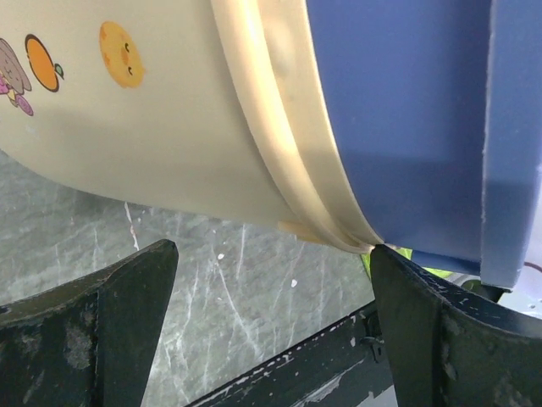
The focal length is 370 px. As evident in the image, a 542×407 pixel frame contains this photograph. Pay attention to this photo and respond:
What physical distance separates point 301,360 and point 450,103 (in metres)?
0.435

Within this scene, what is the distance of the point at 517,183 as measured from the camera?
0.077 m

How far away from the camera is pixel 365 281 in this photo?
534 mm

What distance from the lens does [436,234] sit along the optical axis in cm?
11.1

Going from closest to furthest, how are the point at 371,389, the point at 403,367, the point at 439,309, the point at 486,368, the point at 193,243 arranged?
the point at 486,368 < the point at 439,309 < the point at 403,367 < the point at 193,243 < the point at 371,389

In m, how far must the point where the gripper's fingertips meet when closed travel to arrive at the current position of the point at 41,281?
0.265

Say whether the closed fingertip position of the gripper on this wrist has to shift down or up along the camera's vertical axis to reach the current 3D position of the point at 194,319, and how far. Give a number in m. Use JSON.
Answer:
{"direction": "down", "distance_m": 0.103}

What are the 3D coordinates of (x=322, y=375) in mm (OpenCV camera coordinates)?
(66, 221, 466)

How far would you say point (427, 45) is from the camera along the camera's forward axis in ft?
0.234

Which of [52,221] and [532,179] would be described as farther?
[52,221]

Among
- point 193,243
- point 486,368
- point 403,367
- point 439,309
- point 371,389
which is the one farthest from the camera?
point 371,389

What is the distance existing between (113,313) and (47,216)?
0.916ft

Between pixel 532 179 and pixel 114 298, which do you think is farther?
pixel 114 298

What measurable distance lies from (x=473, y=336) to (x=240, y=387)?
39.1cm

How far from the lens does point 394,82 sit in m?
0.080

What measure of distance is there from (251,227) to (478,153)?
367mm

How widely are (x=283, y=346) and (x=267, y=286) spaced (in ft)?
0.252

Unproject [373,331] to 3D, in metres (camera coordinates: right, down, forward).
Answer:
(0.148, 0.185, 0.521)

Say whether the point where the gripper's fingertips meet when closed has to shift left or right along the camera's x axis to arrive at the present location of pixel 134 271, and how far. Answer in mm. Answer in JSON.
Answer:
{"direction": "left", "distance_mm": 41}

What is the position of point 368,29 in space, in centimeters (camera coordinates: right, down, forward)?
(2.0, -3.6, 7.5)

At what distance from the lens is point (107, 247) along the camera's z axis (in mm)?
351

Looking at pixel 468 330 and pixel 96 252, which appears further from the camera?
pixel 96 252

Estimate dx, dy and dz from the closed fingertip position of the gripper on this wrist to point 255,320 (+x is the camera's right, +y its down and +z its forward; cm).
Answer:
(-1.8, 11.7, 27.7)

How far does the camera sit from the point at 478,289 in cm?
47.4

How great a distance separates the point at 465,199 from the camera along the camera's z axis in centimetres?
9.2

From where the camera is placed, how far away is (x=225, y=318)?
0.407 meters
